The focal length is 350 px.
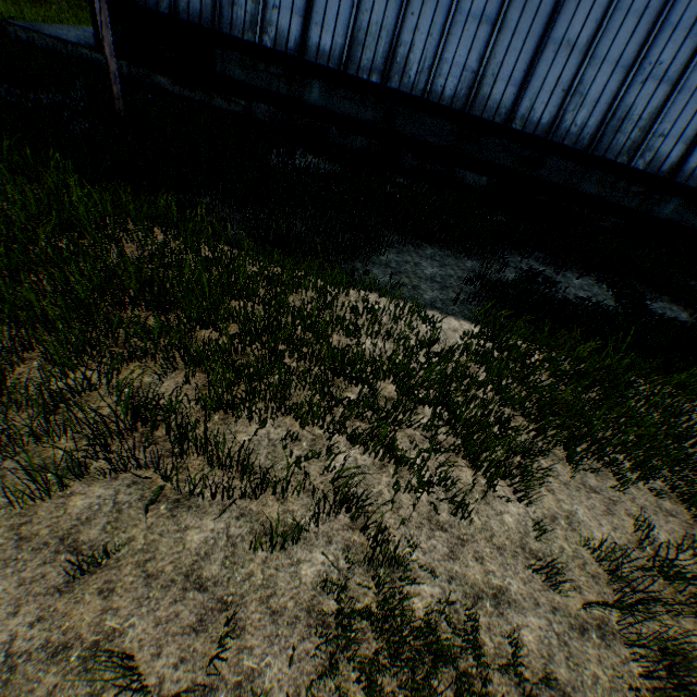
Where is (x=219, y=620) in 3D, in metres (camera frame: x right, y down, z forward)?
(-0.96, 2.02, 2.60)

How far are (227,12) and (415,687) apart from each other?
16443 mm

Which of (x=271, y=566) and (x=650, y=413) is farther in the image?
(x=650, y=413)

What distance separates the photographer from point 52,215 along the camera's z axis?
5.20m

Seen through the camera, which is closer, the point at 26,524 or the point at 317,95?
the point at 26,524

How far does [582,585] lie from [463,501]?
4.25ft

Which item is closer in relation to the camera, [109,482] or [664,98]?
[109,482]

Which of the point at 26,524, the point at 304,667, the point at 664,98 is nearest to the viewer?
the point at 304,667

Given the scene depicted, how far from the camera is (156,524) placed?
2.94m

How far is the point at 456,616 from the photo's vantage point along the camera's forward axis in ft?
9.77

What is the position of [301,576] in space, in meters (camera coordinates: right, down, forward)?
(-0.40, 1.91, 2.92)

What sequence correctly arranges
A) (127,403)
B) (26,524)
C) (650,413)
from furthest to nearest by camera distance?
(650,413), (127,403), (26,524)

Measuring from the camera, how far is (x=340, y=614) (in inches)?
110

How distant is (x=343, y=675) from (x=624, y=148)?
51.5 feet

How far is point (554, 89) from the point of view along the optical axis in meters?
11.1

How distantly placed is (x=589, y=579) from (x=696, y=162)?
48.4ft

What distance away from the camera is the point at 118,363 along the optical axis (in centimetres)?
362

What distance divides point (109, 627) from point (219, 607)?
2.36 ft

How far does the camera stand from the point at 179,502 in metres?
3.10

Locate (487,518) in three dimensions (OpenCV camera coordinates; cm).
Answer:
(147, 181, 370)

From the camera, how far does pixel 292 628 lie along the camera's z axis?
266 centimetres

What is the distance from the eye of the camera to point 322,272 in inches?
254

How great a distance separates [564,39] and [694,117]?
483 cm
